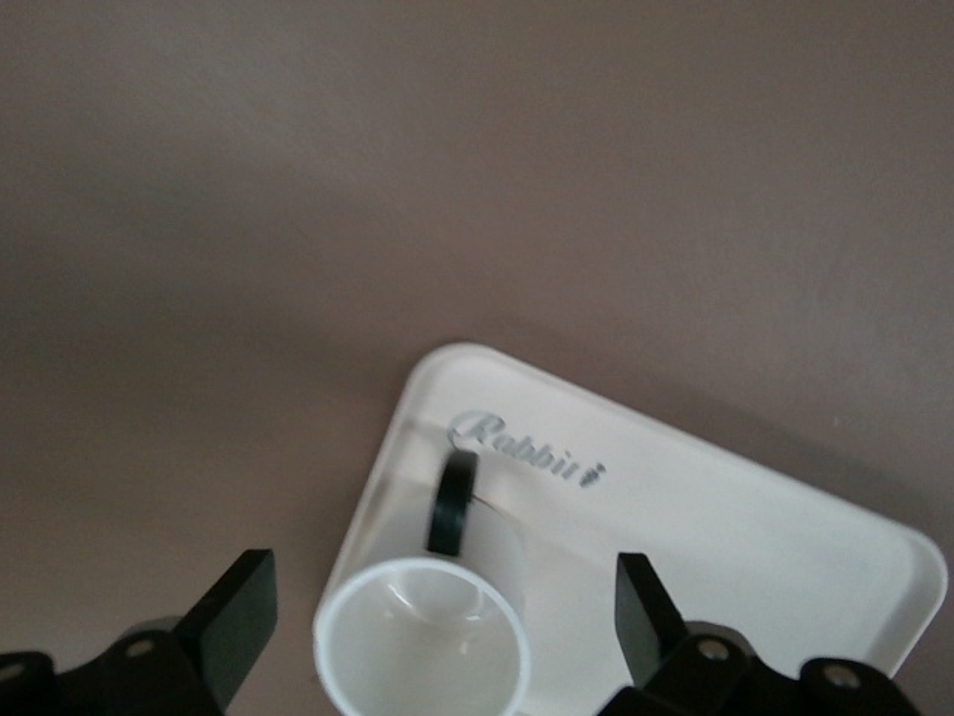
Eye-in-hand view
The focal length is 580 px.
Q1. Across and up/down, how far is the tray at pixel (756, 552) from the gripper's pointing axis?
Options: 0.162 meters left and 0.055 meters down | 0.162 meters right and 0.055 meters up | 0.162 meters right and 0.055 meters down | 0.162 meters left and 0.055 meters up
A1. 0.162 meters right and 0.055 meters down

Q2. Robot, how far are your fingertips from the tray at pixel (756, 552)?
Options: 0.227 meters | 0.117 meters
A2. 0.227 meters

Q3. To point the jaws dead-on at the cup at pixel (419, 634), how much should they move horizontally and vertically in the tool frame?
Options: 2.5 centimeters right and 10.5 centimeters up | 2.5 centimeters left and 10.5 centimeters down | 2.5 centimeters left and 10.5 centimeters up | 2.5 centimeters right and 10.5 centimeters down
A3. 2.5 centimeters left and 10.5 centimeters down

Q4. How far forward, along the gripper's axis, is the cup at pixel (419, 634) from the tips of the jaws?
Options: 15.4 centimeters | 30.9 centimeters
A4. 15.4 centimeters

